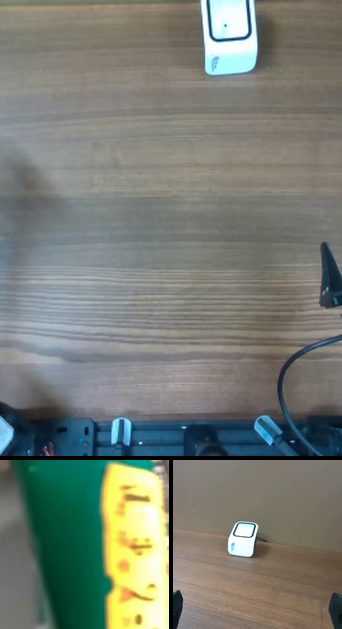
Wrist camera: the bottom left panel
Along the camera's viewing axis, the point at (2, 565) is 25.4 centimetres out.
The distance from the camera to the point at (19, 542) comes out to 26.0 centimetres.
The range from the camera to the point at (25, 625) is 26.1 centimetres.
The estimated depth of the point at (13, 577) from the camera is 25.7 centimetres.
